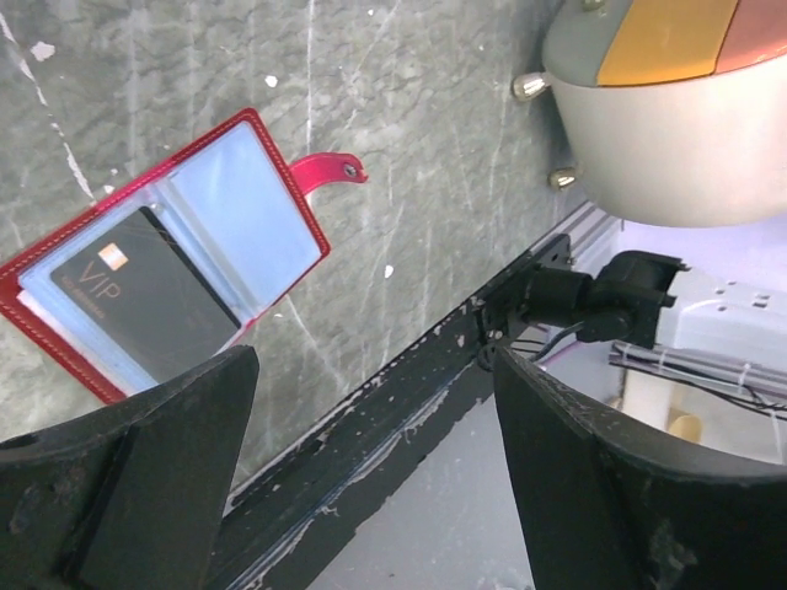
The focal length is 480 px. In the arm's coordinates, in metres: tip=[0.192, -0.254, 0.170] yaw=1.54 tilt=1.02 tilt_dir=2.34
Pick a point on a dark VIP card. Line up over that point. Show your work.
Dark VIP card: pixel (132, 279)
Going straight down, the gripper lands at: (180, 295)
Error right in the picture ≈ -0.022 m
Error up in the picture ≈ 0.011 m
Picture right, in the arm's axes = (cos(yaw), sin(yaw)) = (cos(1.54), sin(1.54)) = (0.031, 1.000)
Picture up, in the arm's axes = (-sin(yaw), cos(yaw)) = (-1.000, 0.031)
Move = error right · picture right + error up · picture up = -0.022 · (0.031, 1.000) + 0.011 · (-1.000, 0.031) = (-0.012, -0.022) m
Target = tip + move = (0.192, -0.254) + (-0.012, -0.022) = (0.180, -0.276) m
Distance to move = √((-0.012)² + (-0.022)²) = 0.025 m
Lined up before moving (within 0.02 m)? 0.025 ≥ 0.02, so no
